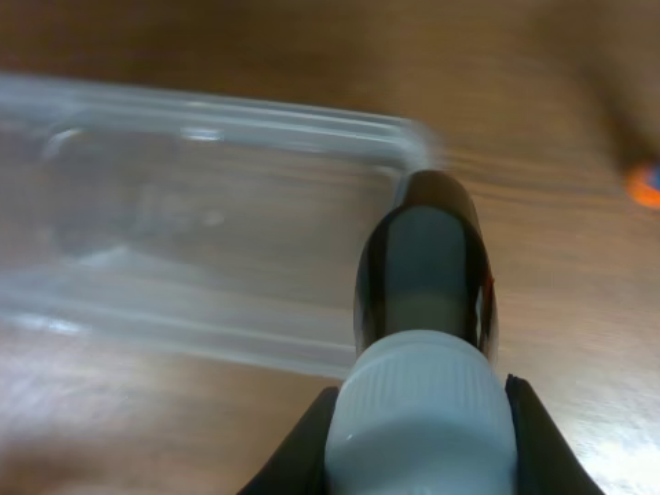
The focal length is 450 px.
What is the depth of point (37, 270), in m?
0.355
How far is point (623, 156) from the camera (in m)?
0.298
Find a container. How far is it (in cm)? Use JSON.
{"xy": [172, 212], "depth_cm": 33.7}
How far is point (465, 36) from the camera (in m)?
0.304
